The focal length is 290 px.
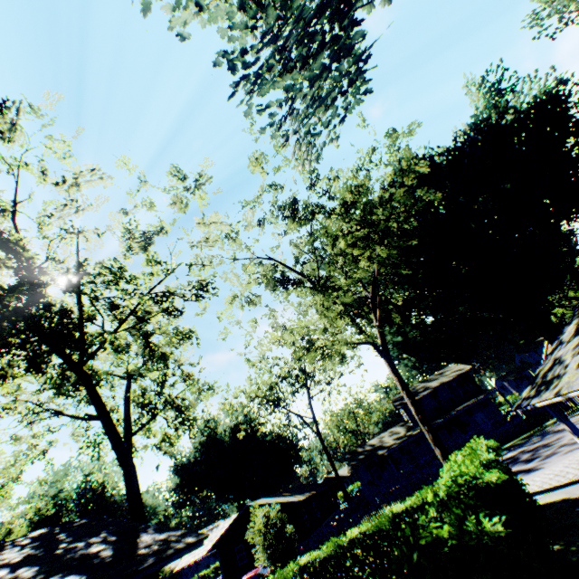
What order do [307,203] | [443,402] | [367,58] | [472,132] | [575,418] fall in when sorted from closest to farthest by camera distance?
[367,58] → [307,203] → [575,418] → [472,132] → [443,402]

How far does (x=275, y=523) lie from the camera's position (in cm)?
1770

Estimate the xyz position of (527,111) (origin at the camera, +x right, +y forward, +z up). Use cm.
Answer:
(1921, 2333, 1432)

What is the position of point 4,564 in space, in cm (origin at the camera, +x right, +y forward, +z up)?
(-605, 614, -584)

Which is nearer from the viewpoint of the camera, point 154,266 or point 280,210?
point 154,266

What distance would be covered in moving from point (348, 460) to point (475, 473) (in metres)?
40.4

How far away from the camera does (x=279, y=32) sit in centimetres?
628

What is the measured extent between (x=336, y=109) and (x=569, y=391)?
9.92 m

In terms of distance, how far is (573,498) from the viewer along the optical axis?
36.7 ft

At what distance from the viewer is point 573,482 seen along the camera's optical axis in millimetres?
12484

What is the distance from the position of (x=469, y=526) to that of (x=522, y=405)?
579 cm

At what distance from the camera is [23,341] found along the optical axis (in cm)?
1277

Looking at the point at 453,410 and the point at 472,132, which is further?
the point at 453,410

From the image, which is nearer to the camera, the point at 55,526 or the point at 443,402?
the point at 55,526

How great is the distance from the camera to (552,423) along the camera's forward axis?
2648cm

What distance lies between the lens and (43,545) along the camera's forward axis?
695 centimetres

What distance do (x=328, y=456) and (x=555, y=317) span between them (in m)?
44.2

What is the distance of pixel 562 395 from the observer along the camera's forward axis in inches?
250

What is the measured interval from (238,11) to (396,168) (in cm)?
2869

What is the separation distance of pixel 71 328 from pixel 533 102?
120 ft

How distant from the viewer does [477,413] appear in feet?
123

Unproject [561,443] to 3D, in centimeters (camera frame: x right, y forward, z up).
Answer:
(1774, 1889, -1007)

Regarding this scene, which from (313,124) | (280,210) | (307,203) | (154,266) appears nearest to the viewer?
(313,124)
